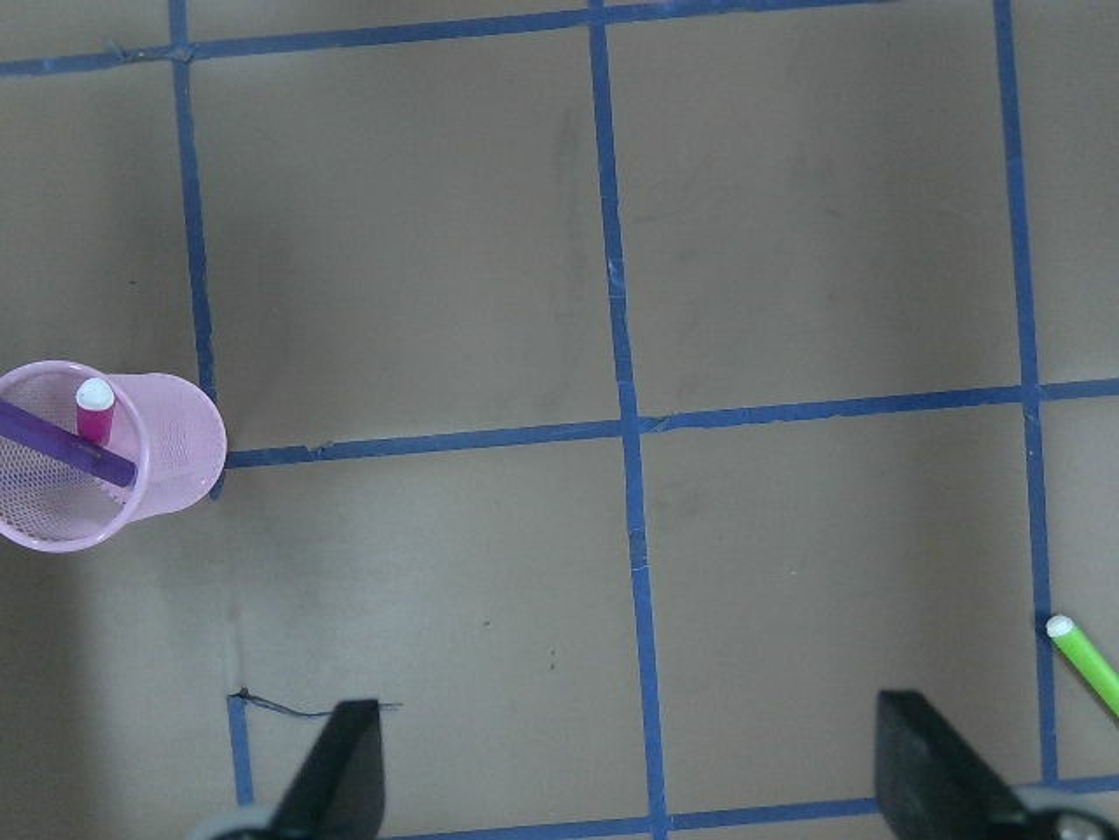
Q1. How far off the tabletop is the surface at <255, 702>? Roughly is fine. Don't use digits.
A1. zero centimetres

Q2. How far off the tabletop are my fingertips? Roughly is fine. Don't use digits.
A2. thirty-two centimetres

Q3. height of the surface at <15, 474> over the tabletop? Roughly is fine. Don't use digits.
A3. seven centimetres

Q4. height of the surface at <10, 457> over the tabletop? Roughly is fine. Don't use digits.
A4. seven centimetres

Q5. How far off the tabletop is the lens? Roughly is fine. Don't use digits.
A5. forty-eight centimetres

